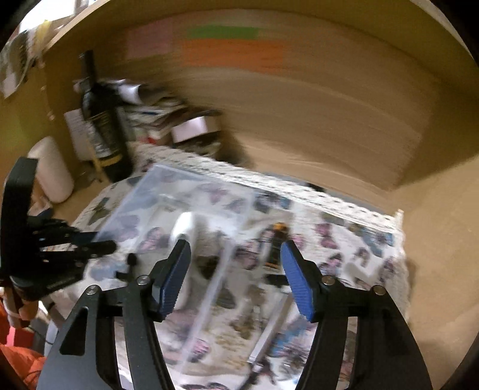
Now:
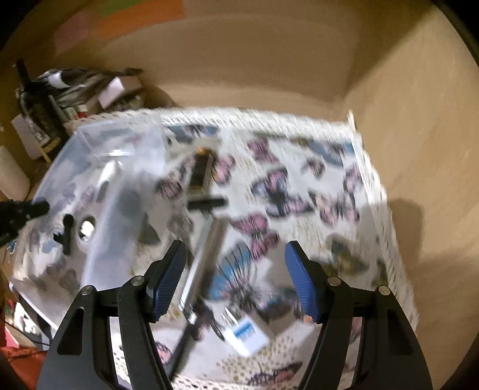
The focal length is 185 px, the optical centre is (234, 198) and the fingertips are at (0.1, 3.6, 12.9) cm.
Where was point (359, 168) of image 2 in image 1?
[395, 262]
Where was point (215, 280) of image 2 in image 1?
[277, 342]
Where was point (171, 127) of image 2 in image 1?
[248, 189]
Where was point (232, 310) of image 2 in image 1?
[286, 364]
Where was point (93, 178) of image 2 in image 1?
[161, 220]
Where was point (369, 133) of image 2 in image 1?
[411, 234]
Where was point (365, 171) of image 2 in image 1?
[399, 266]
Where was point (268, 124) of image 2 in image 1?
[333, 205]
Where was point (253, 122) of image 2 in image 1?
[321, 201]
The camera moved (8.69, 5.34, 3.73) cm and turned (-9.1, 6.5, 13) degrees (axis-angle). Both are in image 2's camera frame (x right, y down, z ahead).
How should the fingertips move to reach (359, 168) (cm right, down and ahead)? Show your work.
Match in image 1: (395, 262)
Lens distortion: too large to triangulate
Depth by eye ≈ 23.7 cm
Right of the camera ≈ 19.4 cm
Down from the camera ≈ -4.8 cm
From the fingertips = (right, down, depth) - fingertips = (19.4, -4.8, 23.7) - (0.1, 3.6, 12.9) = (19.3, -8.4, 10.8) cm
Is that point where the fingertips would close? no
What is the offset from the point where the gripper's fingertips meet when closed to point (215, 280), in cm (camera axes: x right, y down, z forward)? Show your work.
Match in image 1: (277, 342)
Lens distortion: too large to triangulate
Depth by eye ≈ 16.9 cm
Right of the camera ≈ -1.9 cm
Down from the camera ≈ 8.0 cm
From the fingertips = (right, down, depth) - fingertips = (-1.9, 8.0, 16.9) - (0.1, 3.6, 12.9) = (-2.0, 4.4, 4.0) cm
Is that point where the fingertips would close? no
